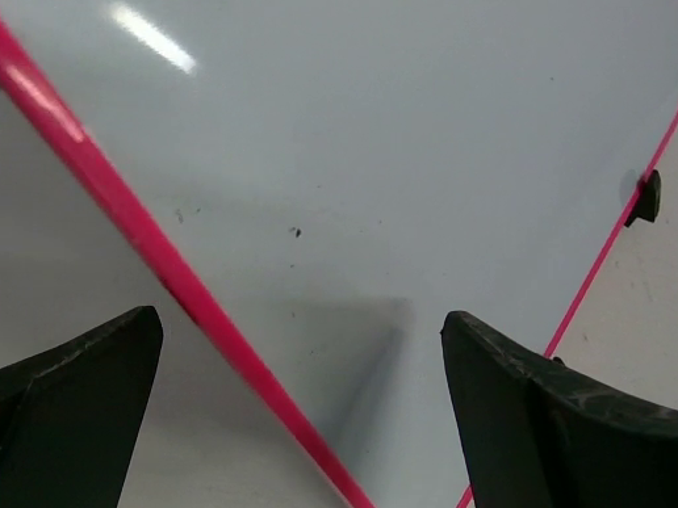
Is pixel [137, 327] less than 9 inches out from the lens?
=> Yep.
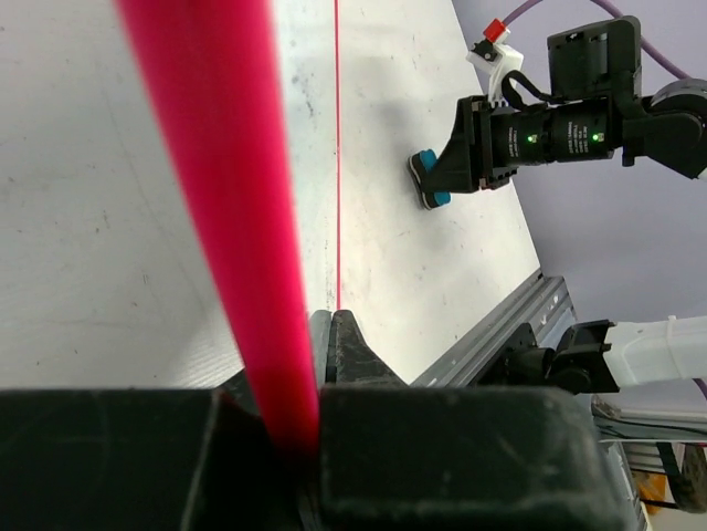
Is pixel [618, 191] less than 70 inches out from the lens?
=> Yep.
